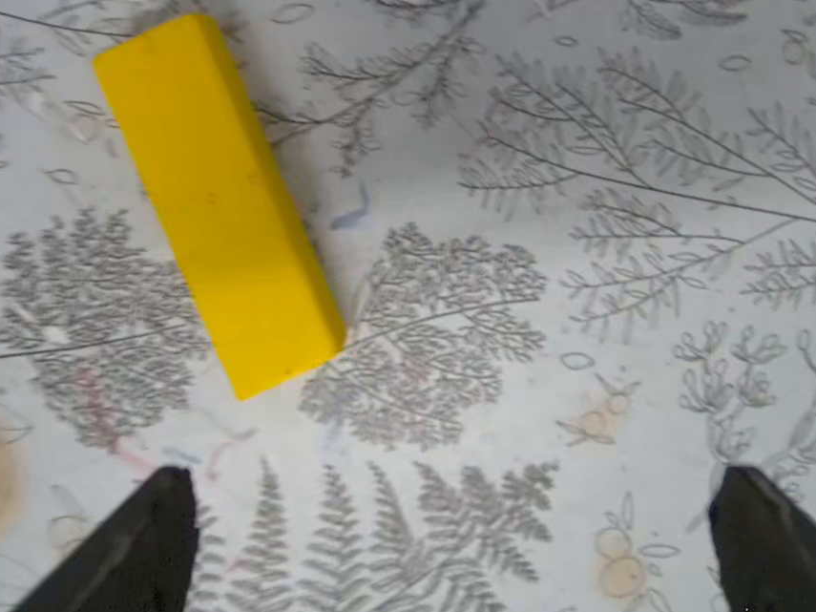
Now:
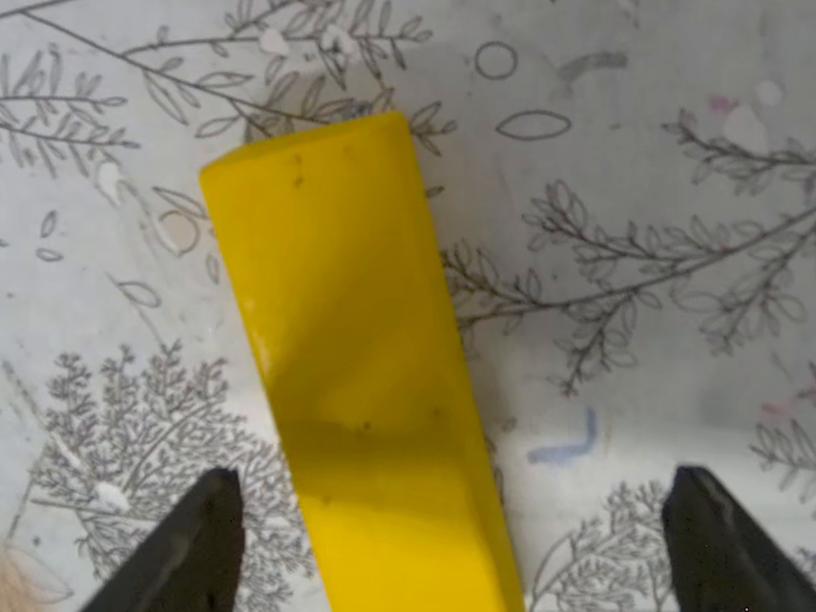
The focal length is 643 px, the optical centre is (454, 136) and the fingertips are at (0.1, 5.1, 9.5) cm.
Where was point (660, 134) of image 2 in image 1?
[363, 3]
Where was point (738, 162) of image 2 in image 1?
[408, 11]
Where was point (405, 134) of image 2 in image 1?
[216, 28]
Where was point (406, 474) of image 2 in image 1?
[249, 241]
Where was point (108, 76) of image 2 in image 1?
[30, 36]
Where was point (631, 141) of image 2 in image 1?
[348, 11]
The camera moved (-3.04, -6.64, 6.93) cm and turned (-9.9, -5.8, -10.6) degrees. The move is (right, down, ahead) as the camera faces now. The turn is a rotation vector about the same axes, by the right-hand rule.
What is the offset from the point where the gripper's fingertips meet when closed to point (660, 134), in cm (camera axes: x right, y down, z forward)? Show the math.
Match in image 1: (363, 3)
Lens distortion: small
Without the rotation = (363, 3) rotated by (9.9, 5.8, 10.6) degrees = (463, -126)
Parallax in y = -126 − 134 = -260 px
Pixels from centre = -126 − 136 = -262 px
Depth = (focal length × move down − pixels from centre × move ahead) ÷ parallax = (643 × (-6.64) − (-262) × 6.93) ÷ (-260) = (-4269.52 − (-1815.66)) ÷ (-260) = -2453.86 ÷ (-260) = 9.4 cm
Right of the camera = (x − centre x) × depth ÷ focal length = (660 − 454) × 9.4 ÷ 643 = 3.0 cm
Down from the camera = (y − centre y) × depth ÷ focal length = (134 − 136) × 9.4 ÷ 643 = 0.0 cm
From the fingertips = (right, down, depth) − fingertips = (3.0, 0.0, 9.4) − (0.1, 5.1, 9.5) = (2.9, -5.1, -0.1) cm
Between the fingers? no
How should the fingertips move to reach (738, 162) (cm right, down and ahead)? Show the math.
Match in image 1: (408, 11)
Lens distortion: small
Without the rotation = (408, 11) rotated by (9.9, 5.8, 10.6) degrees = (508, -110)
Parallax in y = -110 − 162 = -272 px
Pixels from centre = -110 − 136 = -246 px
Depth = (focal length × move down − pixels from centre × move ahead) ÷ parallax = (643 × (-6.64) − (-246) × 6.93) ÷ (-272) = (-4269.52 − (-1704.78)) ÷ (-272) = -2564.74 ÷ (-272) = 9.4 cm
Right of the camera = (x − centre x) × depth ÷ focal length = (738 − 454) × 9.4 ÷ 643 = 4.2 cm
Down from the camera = (y − centre y) × depth ÷ focal length = (162 − 136) × 9.4 ÷ 643 = 0.4 cm
From the fingertips = (right, down, depth) − fingertips = (4.2, 0.4, 9.4) − (0.1, 5.1, 9.5) = (4.1, -4.7, -0.1) cm
Between the fingers? no
